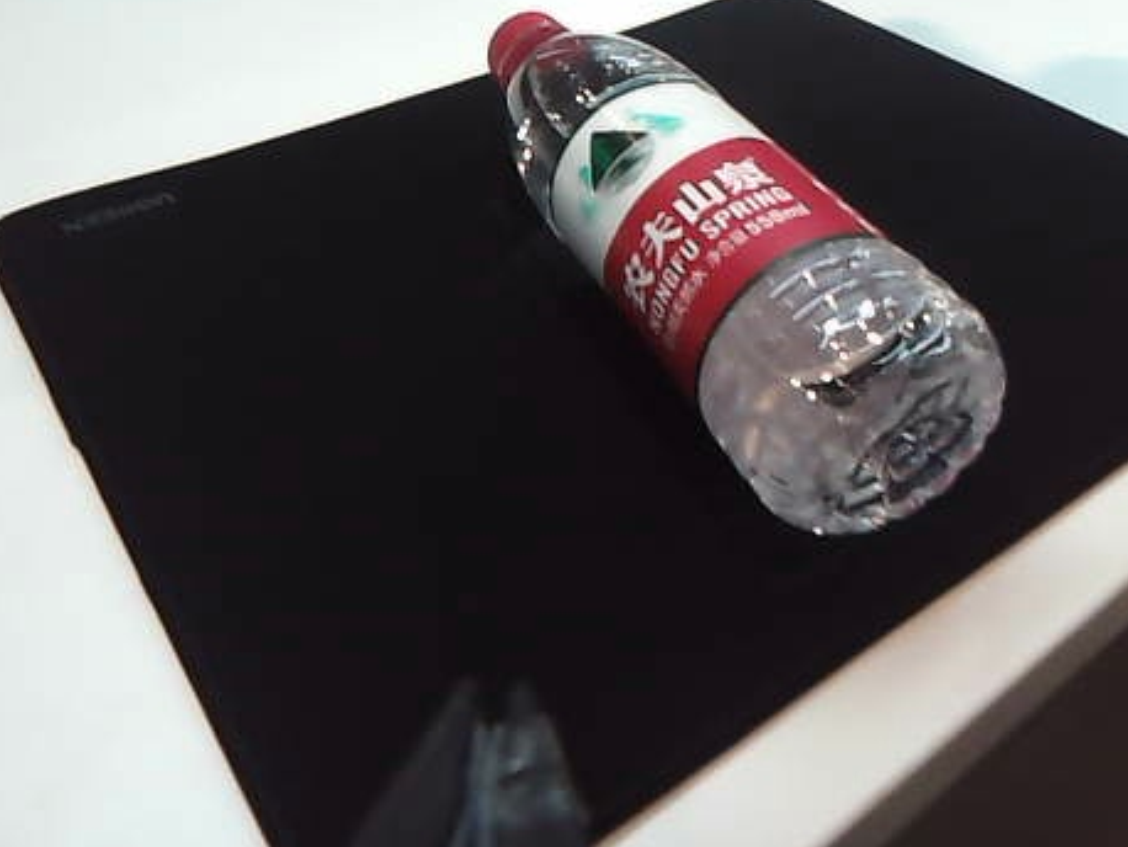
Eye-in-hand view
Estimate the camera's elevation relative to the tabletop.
8.2 in
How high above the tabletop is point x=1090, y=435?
0.0 in
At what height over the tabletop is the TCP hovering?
4.8 in
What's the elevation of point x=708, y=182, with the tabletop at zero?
2.5 in
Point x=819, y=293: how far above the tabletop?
2.4 in
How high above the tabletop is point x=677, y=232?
2.2 in
